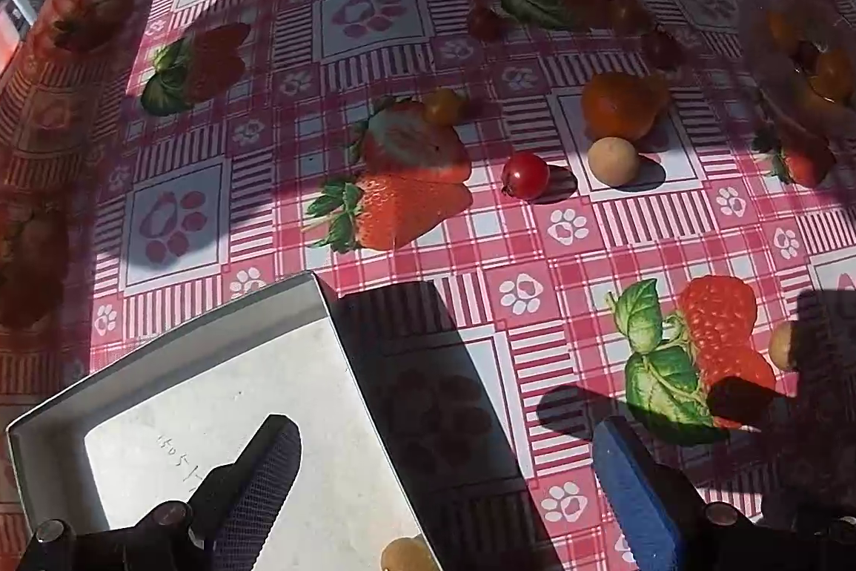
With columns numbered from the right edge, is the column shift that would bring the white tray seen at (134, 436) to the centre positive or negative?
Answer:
Negative
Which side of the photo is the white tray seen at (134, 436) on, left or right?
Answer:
Left
